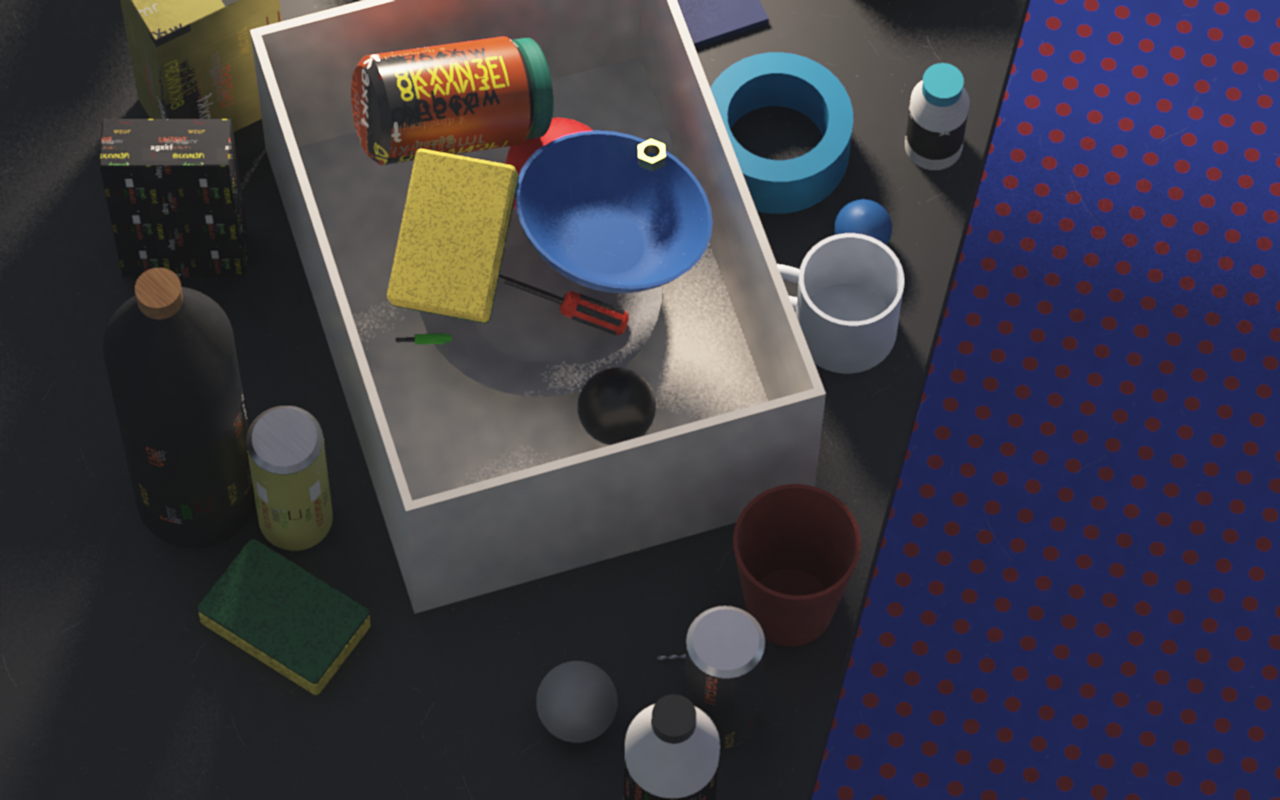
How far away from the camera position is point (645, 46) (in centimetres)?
313.9

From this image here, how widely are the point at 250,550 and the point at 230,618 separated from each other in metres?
0.05

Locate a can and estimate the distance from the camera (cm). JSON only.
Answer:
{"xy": [290, 477], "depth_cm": 287.4}

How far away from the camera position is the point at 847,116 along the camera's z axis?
3.10m

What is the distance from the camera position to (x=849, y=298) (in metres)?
3.08

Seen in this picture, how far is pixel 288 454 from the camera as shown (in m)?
2.87

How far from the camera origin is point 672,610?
9.738 ft

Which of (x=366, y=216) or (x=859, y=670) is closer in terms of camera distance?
(x=366, y=216)

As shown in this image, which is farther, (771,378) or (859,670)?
(859,670)

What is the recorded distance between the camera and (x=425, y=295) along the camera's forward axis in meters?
2.92

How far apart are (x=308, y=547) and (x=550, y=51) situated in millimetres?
431

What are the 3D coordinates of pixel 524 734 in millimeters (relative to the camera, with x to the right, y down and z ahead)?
(-81, 235, 2923)

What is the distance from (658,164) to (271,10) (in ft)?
1.00

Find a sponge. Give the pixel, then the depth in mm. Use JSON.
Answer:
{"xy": [284, 616], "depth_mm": 2933}

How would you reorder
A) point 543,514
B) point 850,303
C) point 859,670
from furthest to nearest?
point 859,670, point 850,303, point 543,514

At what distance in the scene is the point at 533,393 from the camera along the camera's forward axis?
301.5cm

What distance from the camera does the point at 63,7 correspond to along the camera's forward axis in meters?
3.19

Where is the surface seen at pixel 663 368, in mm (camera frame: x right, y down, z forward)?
(17, -23, 3053)

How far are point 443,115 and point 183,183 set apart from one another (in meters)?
0.19
